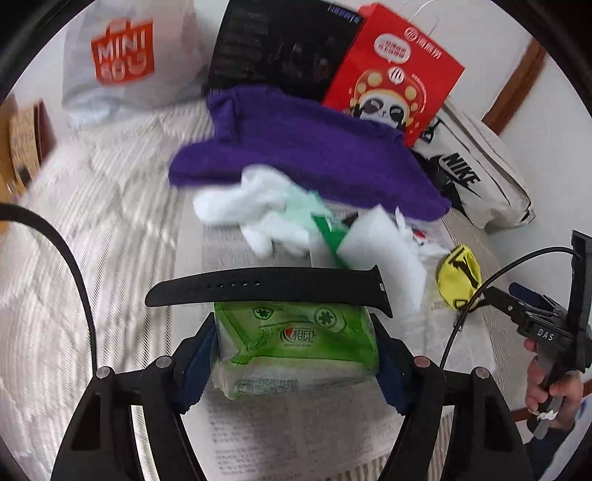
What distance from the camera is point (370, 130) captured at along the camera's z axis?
0.369 meters

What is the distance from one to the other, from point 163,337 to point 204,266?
0.201 feet

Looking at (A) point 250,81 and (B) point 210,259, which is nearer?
(B) point 210,259

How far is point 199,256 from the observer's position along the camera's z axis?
0.539ft

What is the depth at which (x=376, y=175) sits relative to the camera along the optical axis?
0.315 m

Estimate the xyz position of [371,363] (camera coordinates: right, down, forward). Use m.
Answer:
(0.034, 0.046, 0.085)

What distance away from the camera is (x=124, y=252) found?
5.65 inches

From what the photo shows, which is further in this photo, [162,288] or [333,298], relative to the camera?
[162,288]

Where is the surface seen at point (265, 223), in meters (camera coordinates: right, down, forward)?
(-0.021, -0.026, 0.173)

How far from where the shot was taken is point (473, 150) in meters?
0.334

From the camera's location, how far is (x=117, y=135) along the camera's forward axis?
0.670ft

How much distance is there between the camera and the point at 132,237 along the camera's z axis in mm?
152

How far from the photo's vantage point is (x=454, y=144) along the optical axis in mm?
354

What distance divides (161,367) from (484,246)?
22.99 inches

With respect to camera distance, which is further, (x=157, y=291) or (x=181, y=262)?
(x=181, y=262)

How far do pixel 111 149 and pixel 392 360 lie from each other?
333 millimetres

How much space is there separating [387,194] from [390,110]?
9.65 inches

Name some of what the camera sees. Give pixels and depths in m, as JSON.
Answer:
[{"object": "green tissue pack", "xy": [296, 344], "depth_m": 0.091}, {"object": "black watch strap", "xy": [266, 289], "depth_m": 0.101}]
